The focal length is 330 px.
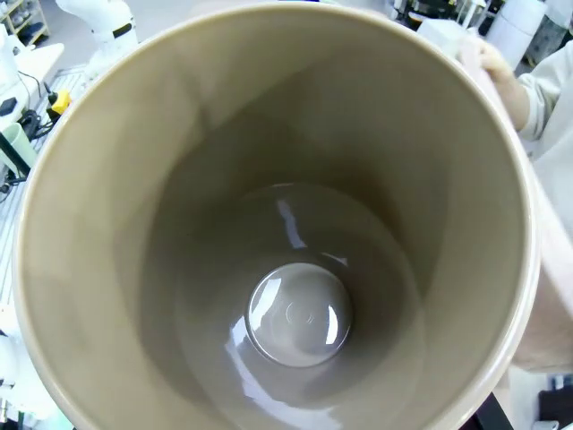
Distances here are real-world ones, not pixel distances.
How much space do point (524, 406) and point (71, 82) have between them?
237.1cm

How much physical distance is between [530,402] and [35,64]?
262.4cm

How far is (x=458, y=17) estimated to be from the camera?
2.27m

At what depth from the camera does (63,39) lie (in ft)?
7.08

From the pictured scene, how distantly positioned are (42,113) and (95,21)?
1.014 ft

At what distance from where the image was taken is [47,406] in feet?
1.26

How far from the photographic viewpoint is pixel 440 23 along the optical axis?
2048 mm

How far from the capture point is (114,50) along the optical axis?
2.218 feet

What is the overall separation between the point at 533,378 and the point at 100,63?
2249mm

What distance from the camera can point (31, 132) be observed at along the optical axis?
2.136ft

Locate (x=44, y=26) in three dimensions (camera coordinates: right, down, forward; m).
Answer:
(-2.448, -1.947, 2.100)

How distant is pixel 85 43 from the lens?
2109mm

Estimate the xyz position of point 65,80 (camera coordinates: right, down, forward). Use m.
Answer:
(-0.742, -0.469, 0.814)

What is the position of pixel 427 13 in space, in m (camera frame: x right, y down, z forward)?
(1.238, -1.897, 2.342)

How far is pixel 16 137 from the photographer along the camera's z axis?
0.50m

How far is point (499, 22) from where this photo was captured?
202.3 centimetres
